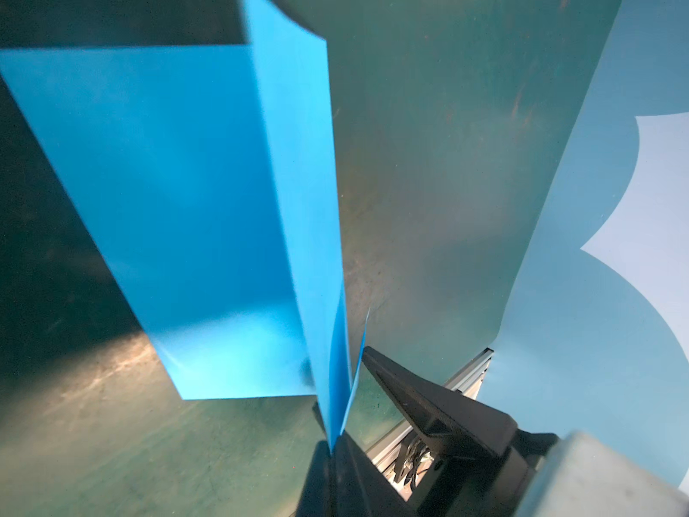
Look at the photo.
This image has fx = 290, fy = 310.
### Find the depth of the spot at pixel (463, 410). Use centimeters.
14.7

### Find the depth of the spot at pixel (172, 473). Use centimeters.
12.0

### Find the depth of the spot at pixel (615, 403). Use centimeters.
55.9

### Find the depth of the spot at pixel (531, 400). Use centimeters.
63.3

### Find the depth of the spot at pixel (439, 456). Use centimeters.
16.3

### Find the depth of the spot at pixel (40, 438). Use centimeters.
8.1

### What's the length of the vector from the spot at pixel (531, 400) to the spot at pixel (452, 210) (centimeters)?
58.6

